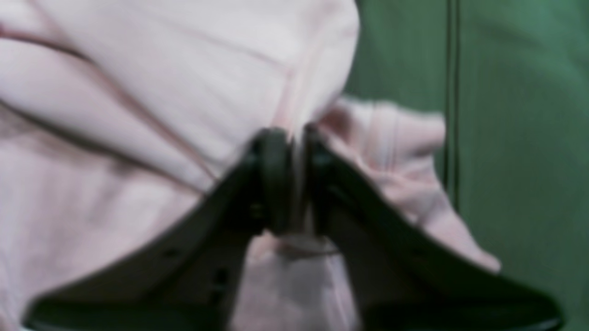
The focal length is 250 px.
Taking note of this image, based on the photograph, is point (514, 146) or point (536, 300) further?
point (514, 146)

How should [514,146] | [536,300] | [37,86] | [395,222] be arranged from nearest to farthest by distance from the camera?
[536,300] < [395,222] < [37,86] < [514,146]

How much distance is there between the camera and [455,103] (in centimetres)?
13.9

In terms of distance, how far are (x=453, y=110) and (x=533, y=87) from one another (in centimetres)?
5.4

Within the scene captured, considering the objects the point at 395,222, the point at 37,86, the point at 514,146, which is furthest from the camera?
the point at 514,146

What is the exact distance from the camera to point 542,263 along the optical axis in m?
0.131

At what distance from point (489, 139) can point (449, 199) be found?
0.139ft

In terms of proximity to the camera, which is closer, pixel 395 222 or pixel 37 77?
pixel 395 222

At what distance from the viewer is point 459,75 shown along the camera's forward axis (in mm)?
142

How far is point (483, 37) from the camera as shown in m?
0.147

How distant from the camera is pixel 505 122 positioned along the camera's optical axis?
140 millimetres

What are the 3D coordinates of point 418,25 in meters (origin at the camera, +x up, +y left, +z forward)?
(0.081, -0.071, 0.144)

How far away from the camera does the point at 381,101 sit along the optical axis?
13.5cm

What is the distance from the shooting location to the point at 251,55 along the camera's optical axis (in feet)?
0.408

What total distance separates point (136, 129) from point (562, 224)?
0.733ft

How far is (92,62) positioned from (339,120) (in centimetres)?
11.7

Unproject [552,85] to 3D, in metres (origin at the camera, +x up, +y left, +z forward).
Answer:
(0.047, -0.152, 0.146)

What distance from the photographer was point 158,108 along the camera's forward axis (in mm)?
116

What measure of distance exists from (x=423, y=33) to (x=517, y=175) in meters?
0.094

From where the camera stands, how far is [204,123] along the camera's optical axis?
0.386 ft

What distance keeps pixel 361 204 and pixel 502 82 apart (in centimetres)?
13.7

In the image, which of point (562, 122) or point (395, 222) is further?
point (562, 122)

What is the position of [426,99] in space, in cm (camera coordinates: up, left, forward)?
(3.7, -7.2, 13.8)
